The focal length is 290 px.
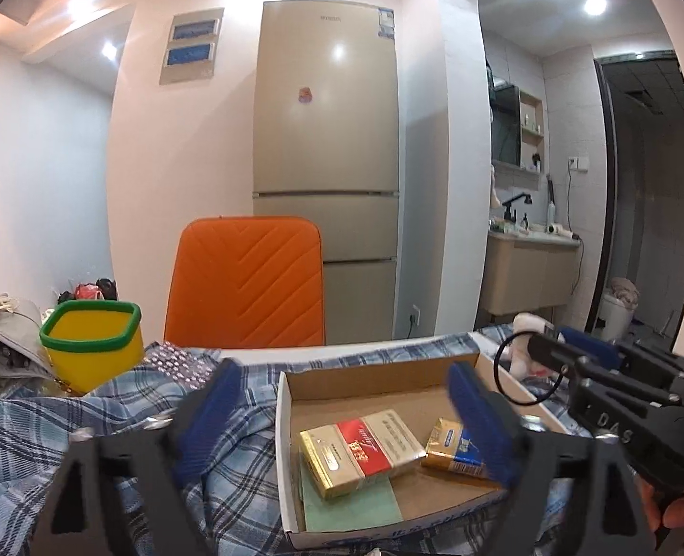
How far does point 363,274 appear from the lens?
1.083m

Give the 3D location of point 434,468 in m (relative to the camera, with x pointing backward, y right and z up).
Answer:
(-0.209, 0.081, -0.166)

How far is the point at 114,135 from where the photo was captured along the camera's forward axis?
1.125m

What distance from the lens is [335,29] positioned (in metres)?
0.808

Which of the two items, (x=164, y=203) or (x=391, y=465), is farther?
(x=164, y=203)

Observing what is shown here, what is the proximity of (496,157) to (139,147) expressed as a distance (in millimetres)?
2109

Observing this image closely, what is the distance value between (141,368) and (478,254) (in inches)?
52.10

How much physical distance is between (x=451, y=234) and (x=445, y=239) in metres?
0.036

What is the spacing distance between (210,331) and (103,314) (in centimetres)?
31.2

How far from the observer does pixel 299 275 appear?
56.7 centimetres

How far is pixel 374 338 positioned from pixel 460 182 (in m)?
0.755

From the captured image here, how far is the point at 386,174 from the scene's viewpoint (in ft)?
3.295

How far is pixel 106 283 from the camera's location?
85.17 inches

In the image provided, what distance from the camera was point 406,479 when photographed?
199 mm

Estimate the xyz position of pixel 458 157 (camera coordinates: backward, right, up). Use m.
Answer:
(-1.117, 0.500, 0.519)

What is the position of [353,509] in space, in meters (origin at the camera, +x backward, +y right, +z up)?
(-0.166, 0.008, -0.170)

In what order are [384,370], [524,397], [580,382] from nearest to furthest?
[580,382]
[524,397]
[384,370]

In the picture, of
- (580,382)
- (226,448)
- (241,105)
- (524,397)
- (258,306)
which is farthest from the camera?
(241,105)

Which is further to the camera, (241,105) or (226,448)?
(241,105)

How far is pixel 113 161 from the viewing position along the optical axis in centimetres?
116.7

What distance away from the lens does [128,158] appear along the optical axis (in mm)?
1188

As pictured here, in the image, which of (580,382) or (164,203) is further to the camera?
(164,203)

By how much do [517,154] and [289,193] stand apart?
1.552 meters
